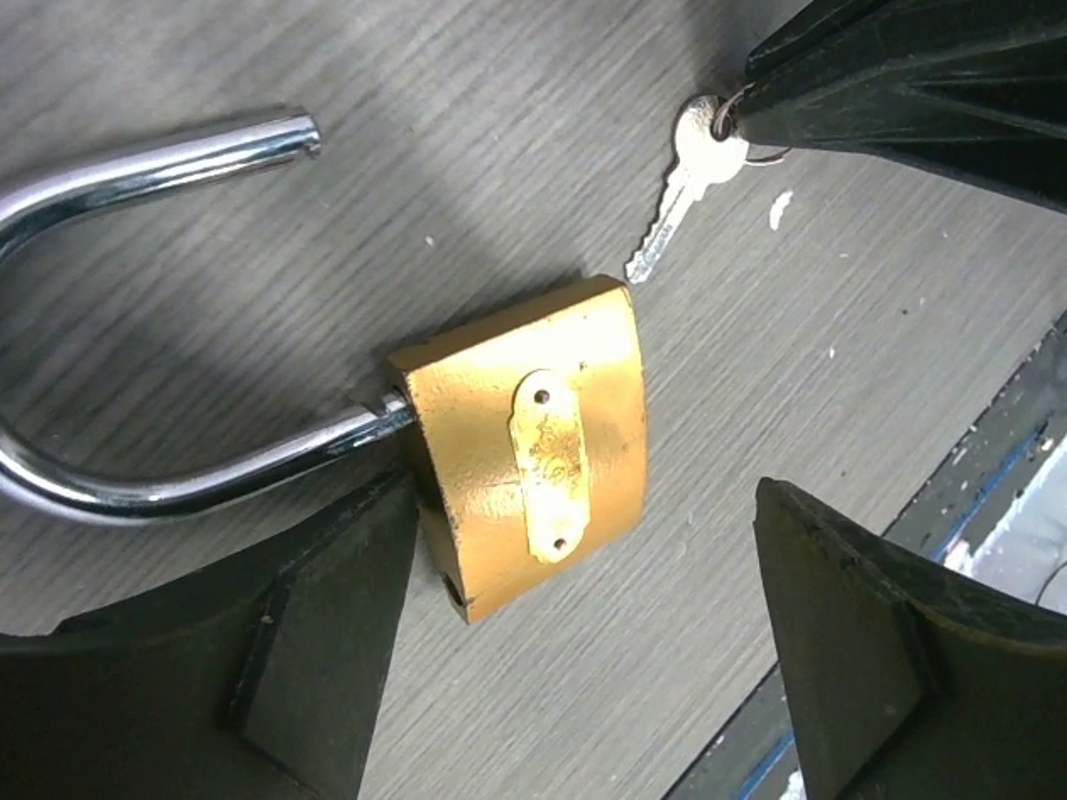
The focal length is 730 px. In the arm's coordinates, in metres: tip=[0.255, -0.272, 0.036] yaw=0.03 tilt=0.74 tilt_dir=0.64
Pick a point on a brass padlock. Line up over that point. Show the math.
Brass padlock: pixel (523, 386)
Going straight down, the gripper lands at: (565, 474)
Offset right in the image ~ -0.008 m
Offset up in the image ~ 0.023 m
Image right, in the arm's axes = (cos(yaw), sin(yaw)) = (cos(0.03), sin(0.03)) = (1.000, 0.030)
Image up, in the arm's axes = (-sin(yaw), cos(yaw)) = (-0.030, 1.000)
Move = offset right * image right + offset up * image up = -0.008 * (1.000, 0.030) + 0.023 * (-0.030, 1.000) = (-0.009, 0.023) m
New position = tip + move = (0.255, -0.272) + (-0.009, 0.023) = (0.246, -0.249) m
Distance to move = sqrt((-0.009)**2 + 0.023**2) = 0.025 m
Lined up before the move (within 0.02 m)? 0.025 >= 0.02, so no
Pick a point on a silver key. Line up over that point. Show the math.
Silver key: pixel (707, 158)
Going straight down, the gripper lands at: (565, 474)
Offset right in the image ~ 0.051 m
Offset up in the image ~ 0.058 m
Image right, in the arm's axes = (cos(yaw), sin(yaw)) = (cos(0.03), sin(0.03)) = (1.000, 0.030)
Image up, in the arm's axes = (-sin(yaw), cos(yaw)) = (-0.030, 1.000)
Move = offset right * image right + offset up * image up = 0.051 * (1.000, 0.030) + 0.058 * (-0.030, 1.000) = (0.049, 0.060) m
New position = tip + move = (0.255, -0.272) + (0.049, 0.060) = (0.304, -0.212) m
Distance to move = sqrt(0.049**2 + 0.060**2) = 0.077 m
Lined up before the move (within 0.02 m)? 0.077 >= 0.02, so no
